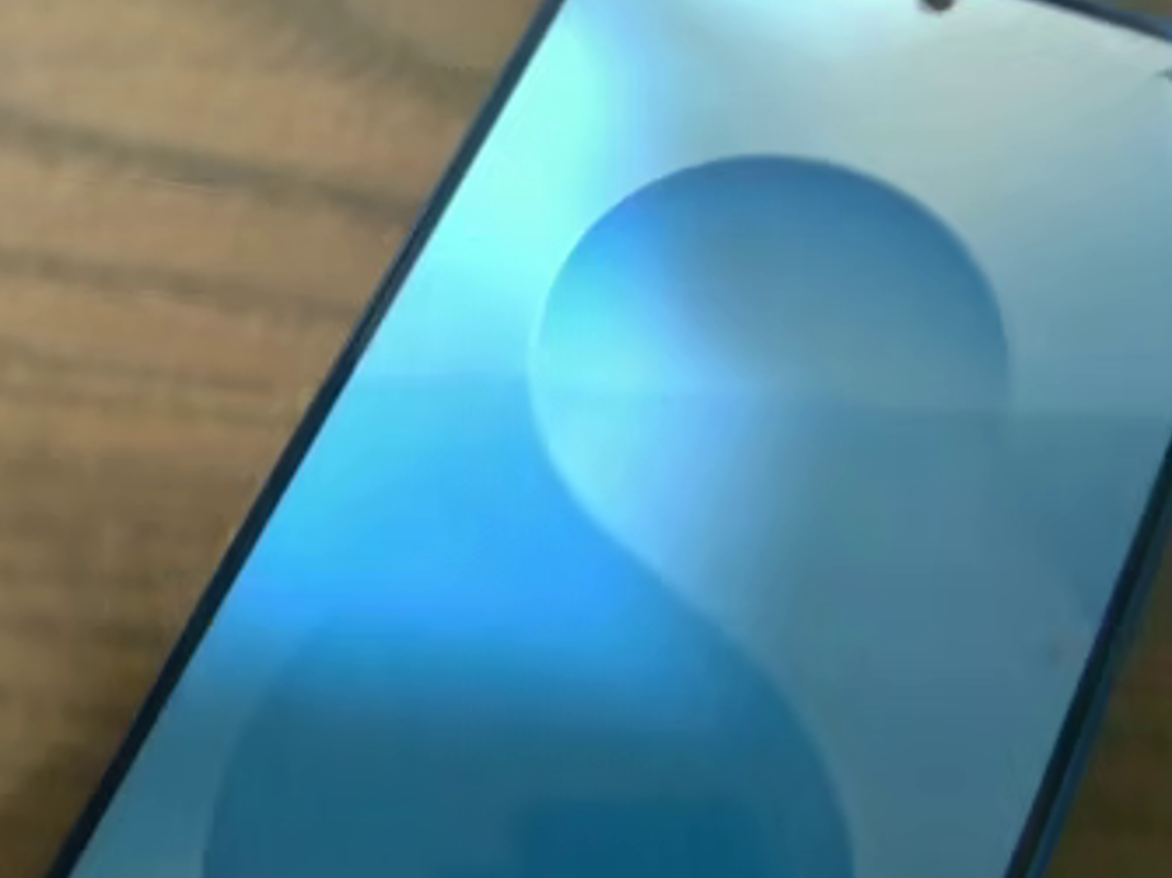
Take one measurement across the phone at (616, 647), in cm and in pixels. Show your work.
Physical size ≈ 7.5 cm
Edges: (256, 507), (1058, 819)
Size in pixels = √((1058 − 256)² + (819 − 507)²) = 861 px
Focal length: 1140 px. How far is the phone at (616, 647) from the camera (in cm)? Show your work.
Distance = focal length × physical size / size in pixels = 1140 × 7.5 / 861 = 9.9 cm
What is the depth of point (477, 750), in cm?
9.9
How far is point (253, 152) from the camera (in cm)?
12.7
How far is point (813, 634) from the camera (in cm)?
9.7
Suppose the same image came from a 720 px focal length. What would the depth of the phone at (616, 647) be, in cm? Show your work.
Distance = focal length × physical size / size in pixels = 720 × 7.5 / 861 = 6.3 cm
